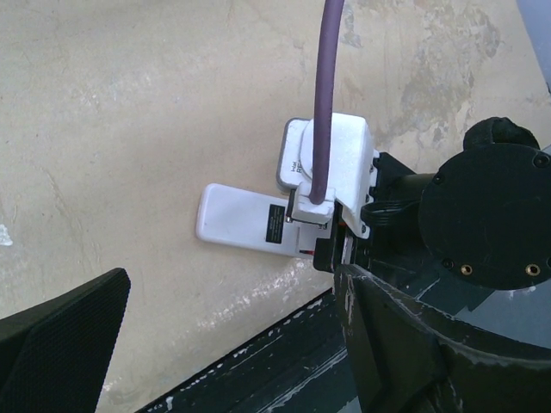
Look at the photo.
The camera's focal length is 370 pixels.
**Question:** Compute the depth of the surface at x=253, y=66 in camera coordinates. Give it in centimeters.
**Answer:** 38.6 cm from the camera.

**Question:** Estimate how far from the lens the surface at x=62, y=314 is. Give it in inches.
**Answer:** Roughly 3.6 in.

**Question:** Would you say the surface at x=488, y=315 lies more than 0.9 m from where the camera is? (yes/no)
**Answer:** No.

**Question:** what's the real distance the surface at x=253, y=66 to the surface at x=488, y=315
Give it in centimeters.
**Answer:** It comes to 42.9 cm.

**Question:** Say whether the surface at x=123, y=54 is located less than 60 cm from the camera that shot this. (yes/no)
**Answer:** Yes.

